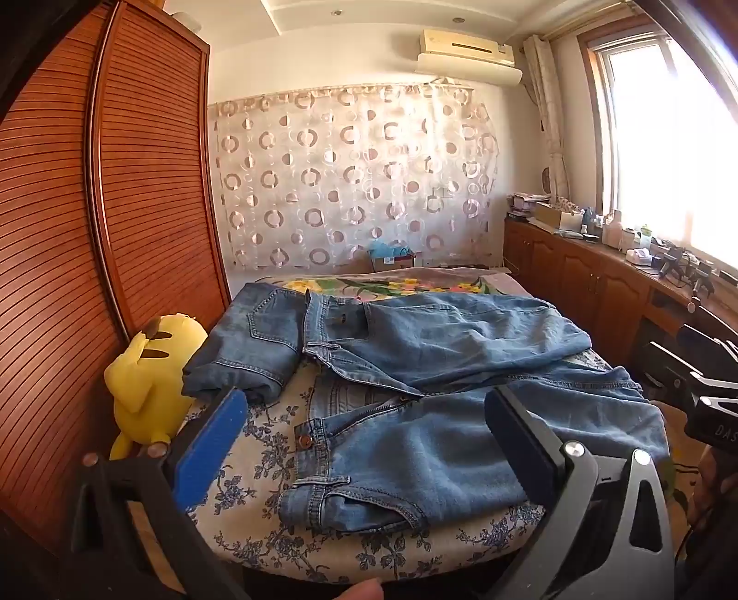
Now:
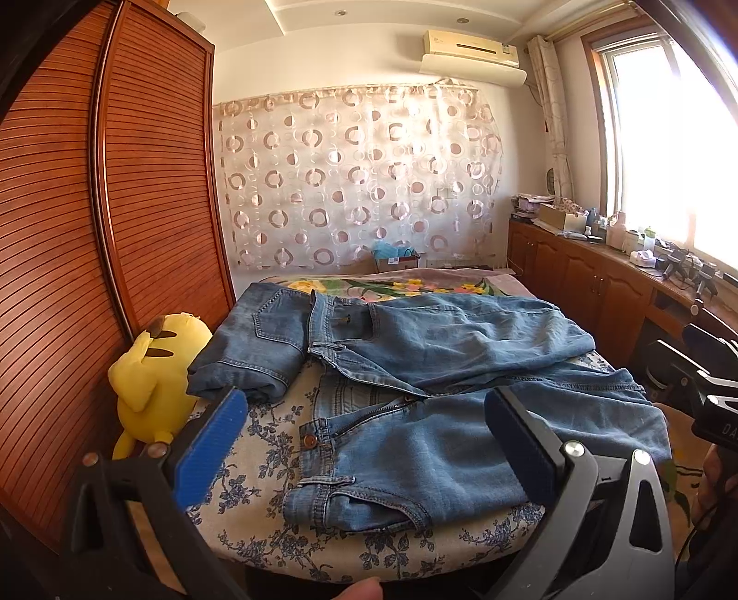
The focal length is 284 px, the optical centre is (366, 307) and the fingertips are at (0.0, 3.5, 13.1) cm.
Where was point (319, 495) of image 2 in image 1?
[314, 495]
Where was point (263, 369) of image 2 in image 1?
[257, 370]
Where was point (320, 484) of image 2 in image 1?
[315, 485]
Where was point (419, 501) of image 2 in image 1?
[415, 502]
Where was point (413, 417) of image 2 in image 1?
[408, 416]
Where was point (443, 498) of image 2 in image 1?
[440, 498]
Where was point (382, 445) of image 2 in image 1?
[377, 445]
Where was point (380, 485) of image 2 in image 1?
[375, 485]
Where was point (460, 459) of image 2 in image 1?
[456, 458]
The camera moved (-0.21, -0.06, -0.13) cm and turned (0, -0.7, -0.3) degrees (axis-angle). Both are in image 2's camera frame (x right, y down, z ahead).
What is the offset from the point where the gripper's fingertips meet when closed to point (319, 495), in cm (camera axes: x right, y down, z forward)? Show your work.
Match in image 1: (314, 495)
Lens distortion: too large to triangulate
Estimated depth ≈ 20.4 cm
Right of the camera ≈ -4.1 cm
Down from the camera ≈ 16.3 cm
From the fingertips = (right, down, depth) - fingertips = (-4.1, 16.3, 20.4) - (0.0, 3.5, 13.1) = (-4.1, 12.8, 7.3) cm
Between the fingers? no
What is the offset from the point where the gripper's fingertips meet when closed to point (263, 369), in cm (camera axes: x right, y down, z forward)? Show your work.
Match in image 1: (257, 370)
Lens distortion: small
With the camera's turn undone = (257, 370) rotated by (0, 0.7, 0.3) degrees = (261, 369)
Shift in x = 261 - 263 = -2 px, too small to triangulate
Estimated depth ≈ 35.4 cm
Right of the camera ≈ -13.8 cm
Down from the camera ≈ 8.4 cm
From the fingertips = (right, down, depth) - fingertips = (-13.8, 8.4, 35.4) - (0.0, 3.5, 13.1) = (-13.8, 4.9, 22.3) cm
Between the fingers? no
